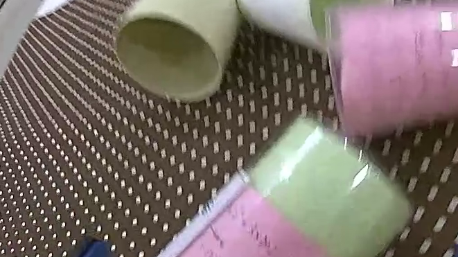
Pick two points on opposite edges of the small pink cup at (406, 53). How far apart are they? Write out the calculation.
Physical size ≈ 5.8 cm
Opposite edges: (403, 4), (411, 126)
Size in pixels = √((411 − 403)² + (126 − 4)²) = 122 px
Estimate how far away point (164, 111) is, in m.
0.31
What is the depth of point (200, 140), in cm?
28.1
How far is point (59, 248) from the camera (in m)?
0.28
